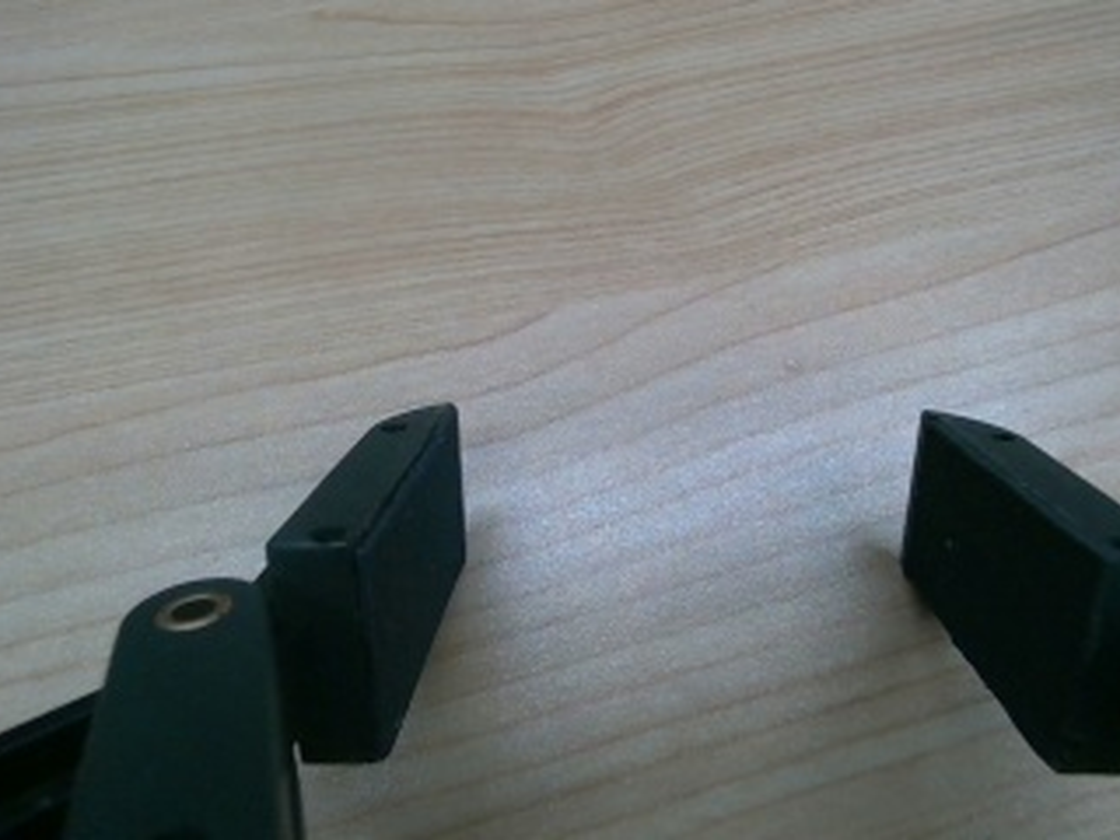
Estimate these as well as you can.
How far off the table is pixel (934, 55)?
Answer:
0.0 centimeters
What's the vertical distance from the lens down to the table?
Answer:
10.6 centimeters
